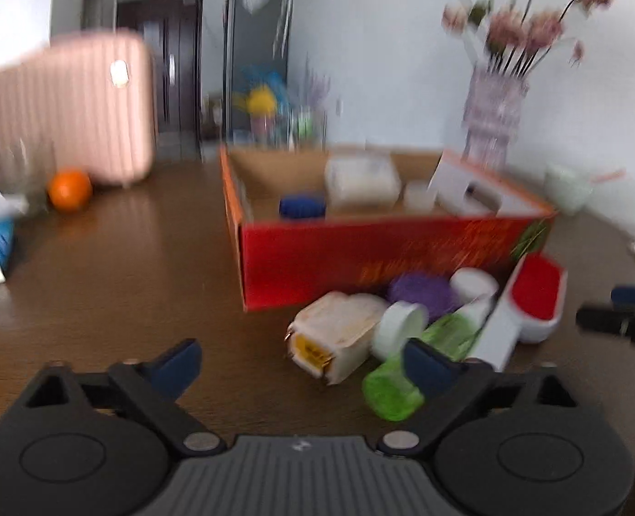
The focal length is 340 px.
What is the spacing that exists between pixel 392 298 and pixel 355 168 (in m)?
0.231

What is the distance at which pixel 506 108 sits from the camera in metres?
0.589

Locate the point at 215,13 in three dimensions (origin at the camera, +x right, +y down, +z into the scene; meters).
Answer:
(-1.294, -3.206, 3.481)

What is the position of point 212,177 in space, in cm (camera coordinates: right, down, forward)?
(-16.1, -12.3, 49.7)

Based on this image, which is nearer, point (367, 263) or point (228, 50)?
point (367, 263)

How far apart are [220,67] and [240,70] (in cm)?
165.9

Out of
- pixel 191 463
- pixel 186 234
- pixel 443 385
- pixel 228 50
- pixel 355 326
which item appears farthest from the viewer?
pixel 228 50

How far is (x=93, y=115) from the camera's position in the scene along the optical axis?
1.246 ft

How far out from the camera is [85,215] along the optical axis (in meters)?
0.365

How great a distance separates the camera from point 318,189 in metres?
0.444

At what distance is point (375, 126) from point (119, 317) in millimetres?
1545

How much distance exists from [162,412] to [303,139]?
2.087 metres

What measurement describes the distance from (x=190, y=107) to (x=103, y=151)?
433.0 centimetres

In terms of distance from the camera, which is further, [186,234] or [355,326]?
[186,234]

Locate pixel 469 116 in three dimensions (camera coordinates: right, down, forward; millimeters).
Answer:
(336, -309, 649)

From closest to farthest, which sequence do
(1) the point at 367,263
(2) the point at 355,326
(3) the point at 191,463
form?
(3) the point at 191,463 → (2) the point at 355,326 → (1) the point at 367,263

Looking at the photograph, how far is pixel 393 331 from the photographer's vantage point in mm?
191

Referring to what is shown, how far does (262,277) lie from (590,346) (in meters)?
0.289

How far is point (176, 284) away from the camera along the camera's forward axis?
10.39 inches

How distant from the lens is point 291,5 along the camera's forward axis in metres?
2.386

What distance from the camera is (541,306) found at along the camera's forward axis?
22.9 centimetres

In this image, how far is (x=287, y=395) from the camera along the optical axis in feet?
0.603

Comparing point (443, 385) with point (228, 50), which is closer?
point (443, 385)
